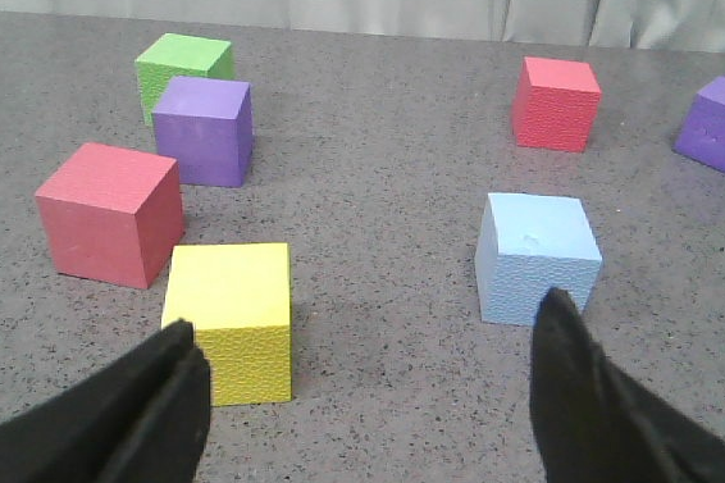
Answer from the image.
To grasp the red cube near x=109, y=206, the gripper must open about 9 cm.
